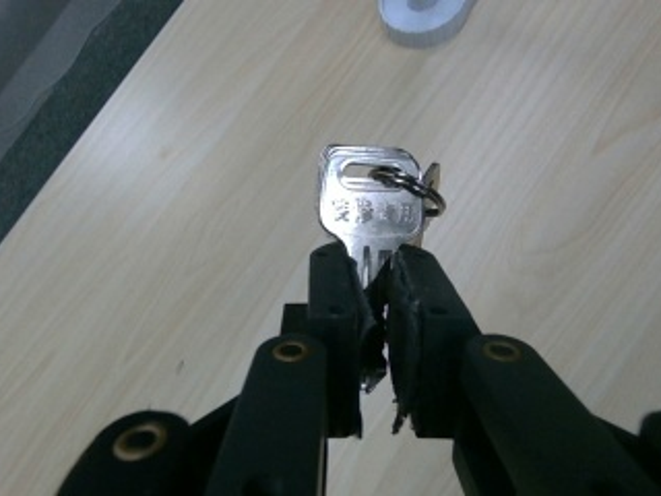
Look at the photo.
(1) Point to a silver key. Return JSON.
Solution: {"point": [368, 207]}
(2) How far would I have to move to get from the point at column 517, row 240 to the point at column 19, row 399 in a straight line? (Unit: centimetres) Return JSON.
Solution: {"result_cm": 36.0}
